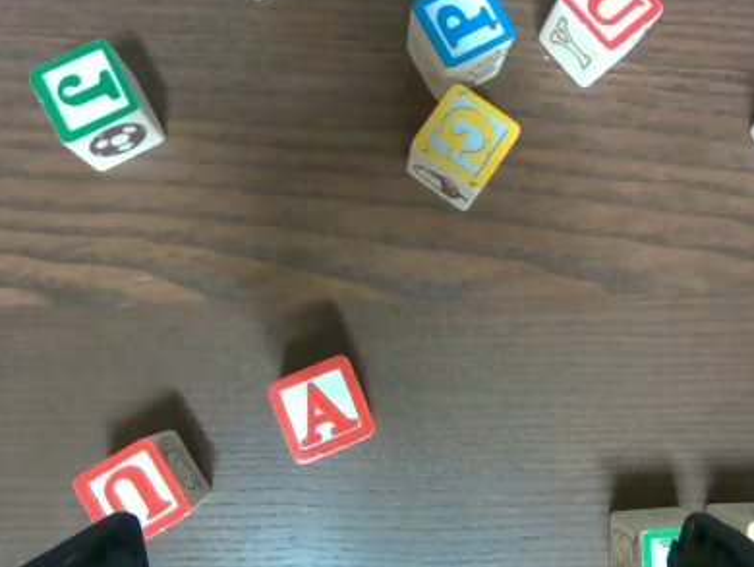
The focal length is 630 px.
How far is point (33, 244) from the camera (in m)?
0.243
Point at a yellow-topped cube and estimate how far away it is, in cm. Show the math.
Pixel: (466, 136)
Opposite edges: (432, 187), (490, 105)
Apparent size = √((490 − 432)² + (187 − 105)²) = 100 px
True size ≈ 3.6 cm
Distance = focal length × true size / apparent size = 630 × 3.6 / 100 = 22.7 cm
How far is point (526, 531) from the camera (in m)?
0.249
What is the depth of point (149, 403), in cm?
24.2
